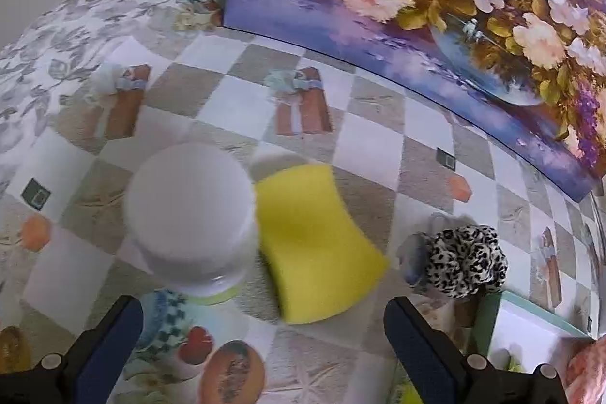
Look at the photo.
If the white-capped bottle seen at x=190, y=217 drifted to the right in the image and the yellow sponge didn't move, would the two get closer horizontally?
yes

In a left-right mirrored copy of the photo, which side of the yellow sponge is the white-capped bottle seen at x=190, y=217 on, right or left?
right

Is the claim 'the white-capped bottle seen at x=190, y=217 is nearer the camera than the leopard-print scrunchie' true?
yes

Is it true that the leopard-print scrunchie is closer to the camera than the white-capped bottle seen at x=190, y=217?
no

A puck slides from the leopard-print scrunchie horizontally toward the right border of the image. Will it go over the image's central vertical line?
no

